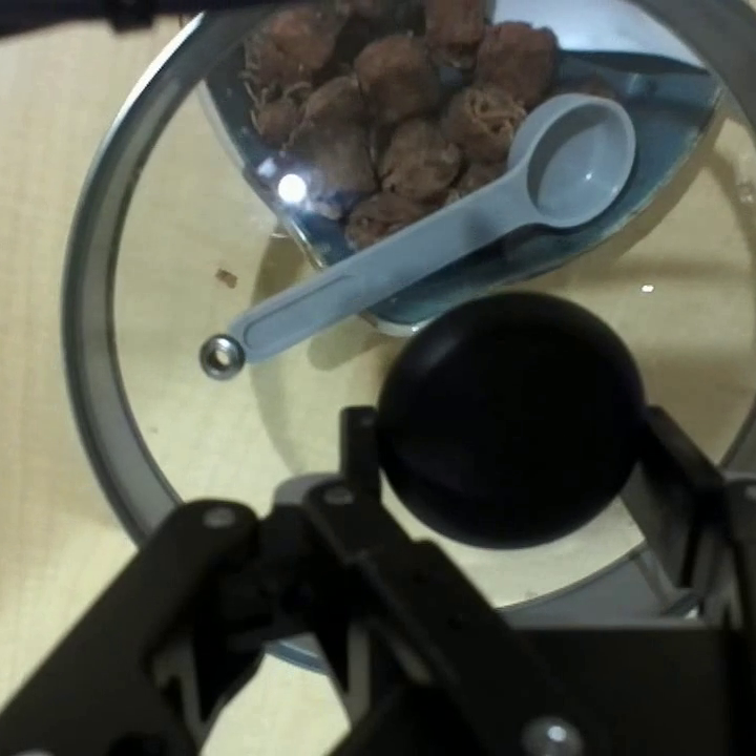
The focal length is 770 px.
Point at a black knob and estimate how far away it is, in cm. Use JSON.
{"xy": [511, 419], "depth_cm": 14.8}
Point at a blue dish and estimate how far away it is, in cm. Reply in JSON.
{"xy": [471, 277], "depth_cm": 27.9}
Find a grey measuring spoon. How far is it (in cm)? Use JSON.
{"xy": [414, 250], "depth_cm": 26.2}
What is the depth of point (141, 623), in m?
0.093
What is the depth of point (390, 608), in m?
0.090
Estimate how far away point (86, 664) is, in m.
0.087
